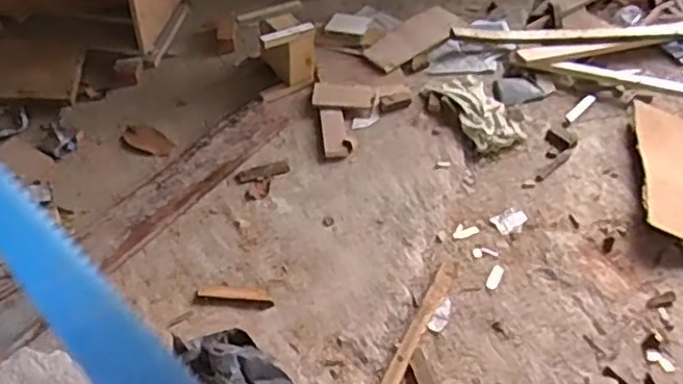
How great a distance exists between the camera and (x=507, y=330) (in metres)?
1.260

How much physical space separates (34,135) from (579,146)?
3.909 feet

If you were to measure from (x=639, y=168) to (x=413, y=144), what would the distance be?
473mm

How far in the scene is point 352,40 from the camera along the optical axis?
1736mm

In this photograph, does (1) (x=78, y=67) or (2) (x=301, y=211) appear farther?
(1) (x=78, y=67)

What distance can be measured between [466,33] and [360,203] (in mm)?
533

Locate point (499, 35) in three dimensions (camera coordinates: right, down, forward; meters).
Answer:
(0.378, -0.379, 1.725)

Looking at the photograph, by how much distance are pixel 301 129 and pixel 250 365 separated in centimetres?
64.5

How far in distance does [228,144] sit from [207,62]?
30.9 cm

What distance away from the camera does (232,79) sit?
64.22 inches

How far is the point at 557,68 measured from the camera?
1.726 metres

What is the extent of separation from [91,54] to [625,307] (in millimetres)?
1286

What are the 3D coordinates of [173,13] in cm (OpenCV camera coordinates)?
(-43.2, -45.7, 174.5)

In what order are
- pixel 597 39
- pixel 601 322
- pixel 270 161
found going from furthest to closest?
pixel 597 39, pixel 270 161, pixel 601 322

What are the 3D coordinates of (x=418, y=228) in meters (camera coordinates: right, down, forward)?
(0.146, 0.071, 1.366)

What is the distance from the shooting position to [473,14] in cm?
183.4

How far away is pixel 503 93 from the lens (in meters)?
1.651

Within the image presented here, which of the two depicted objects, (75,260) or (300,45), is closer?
(75,260)

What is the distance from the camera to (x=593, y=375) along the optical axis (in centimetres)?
120.6

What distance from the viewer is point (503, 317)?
4.186 feet

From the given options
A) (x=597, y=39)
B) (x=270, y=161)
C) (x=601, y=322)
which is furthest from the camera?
(x=597, y=39)

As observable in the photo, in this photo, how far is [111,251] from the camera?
126.3 centimetres

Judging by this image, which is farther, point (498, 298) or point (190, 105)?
point (190, 105)
